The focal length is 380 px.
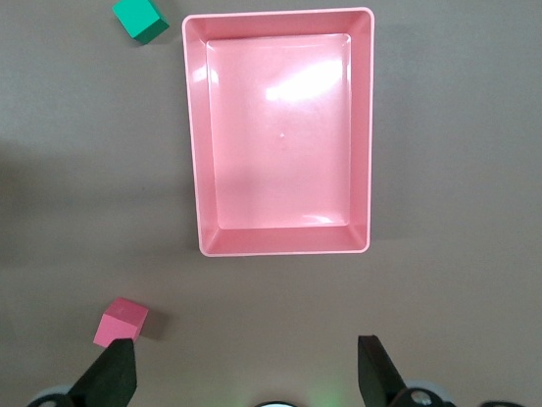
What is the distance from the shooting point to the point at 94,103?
594 mm

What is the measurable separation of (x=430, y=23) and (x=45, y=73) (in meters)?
0.588

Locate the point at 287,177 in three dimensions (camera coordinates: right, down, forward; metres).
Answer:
(0.027, -0.043, 0.613)

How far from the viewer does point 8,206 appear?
2.095ft

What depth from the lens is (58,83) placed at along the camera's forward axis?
0.588m

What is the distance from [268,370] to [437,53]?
1.986 feet

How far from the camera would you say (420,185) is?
60.8 centimetres

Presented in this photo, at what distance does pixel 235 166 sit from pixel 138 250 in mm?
224

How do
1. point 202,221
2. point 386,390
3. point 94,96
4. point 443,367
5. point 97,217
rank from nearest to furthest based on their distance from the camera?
point 386,390 → point 202,221 → point 94,96 → point 97,217 → point 443,367

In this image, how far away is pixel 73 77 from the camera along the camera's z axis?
0.585 metres

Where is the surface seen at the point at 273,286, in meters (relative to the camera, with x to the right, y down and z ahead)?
(0.005, 0.145, 0.659)

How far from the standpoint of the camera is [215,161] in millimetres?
612

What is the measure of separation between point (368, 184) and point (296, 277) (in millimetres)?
222

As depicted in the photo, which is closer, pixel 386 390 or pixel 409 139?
pixel 386 390

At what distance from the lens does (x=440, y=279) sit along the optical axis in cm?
64.5

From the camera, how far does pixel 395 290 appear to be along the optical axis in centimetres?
65.3

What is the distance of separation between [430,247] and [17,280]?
0.725 metres

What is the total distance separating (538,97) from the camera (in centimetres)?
57.0

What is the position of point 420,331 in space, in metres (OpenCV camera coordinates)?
(0.267, 0.229, 0.671)

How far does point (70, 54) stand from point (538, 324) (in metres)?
0.899

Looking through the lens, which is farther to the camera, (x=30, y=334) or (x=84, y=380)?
(x=30, y=334)

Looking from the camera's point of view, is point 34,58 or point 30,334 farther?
point 30,334

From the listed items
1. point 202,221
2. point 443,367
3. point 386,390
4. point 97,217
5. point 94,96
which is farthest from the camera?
point 443,367
